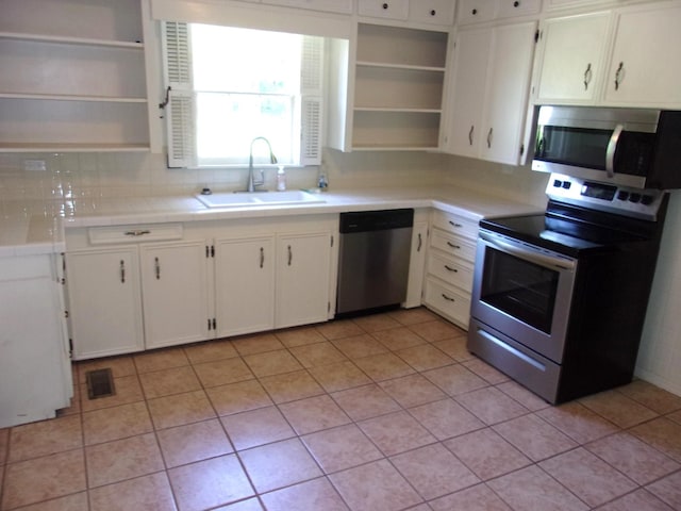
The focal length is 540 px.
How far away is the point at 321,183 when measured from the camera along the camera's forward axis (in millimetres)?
4137

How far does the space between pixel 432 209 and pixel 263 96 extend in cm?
148

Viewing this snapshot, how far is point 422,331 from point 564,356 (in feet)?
3.77

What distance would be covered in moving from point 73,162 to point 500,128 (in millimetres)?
2808

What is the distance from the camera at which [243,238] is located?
11.1 feet

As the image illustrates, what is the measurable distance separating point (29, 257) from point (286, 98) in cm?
220

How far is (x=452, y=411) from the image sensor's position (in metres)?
2.86

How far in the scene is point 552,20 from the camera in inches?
126

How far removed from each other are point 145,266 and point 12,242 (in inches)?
32.9

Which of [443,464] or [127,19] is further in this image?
[127,19]

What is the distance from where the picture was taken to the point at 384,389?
3.05 meters

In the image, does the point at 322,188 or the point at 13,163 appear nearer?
the point at 13,163

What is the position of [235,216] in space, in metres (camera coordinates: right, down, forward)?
(-0.64, -0.24, 3.28)

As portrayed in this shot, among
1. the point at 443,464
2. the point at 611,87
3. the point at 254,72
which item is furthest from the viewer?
the point at 254,72

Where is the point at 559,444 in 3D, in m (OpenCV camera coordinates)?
(1.07, 0.92, 2.61)

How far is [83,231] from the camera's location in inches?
117

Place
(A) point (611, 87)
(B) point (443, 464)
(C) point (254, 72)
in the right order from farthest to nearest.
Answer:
(C) point (254, 72) > (A) point (611, 87) > (B) point (443, 464)

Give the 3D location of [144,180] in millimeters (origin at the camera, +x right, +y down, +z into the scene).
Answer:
(-1313, -502, 3586)

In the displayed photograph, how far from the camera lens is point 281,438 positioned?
2572 mm

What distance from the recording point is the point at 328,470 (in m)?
2.37

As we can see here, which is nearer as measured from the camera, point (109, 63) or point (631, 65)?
point (631, 65)

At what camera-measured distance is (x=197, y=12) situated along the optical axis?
3.18m

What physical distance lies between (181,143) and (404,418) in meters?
2.27
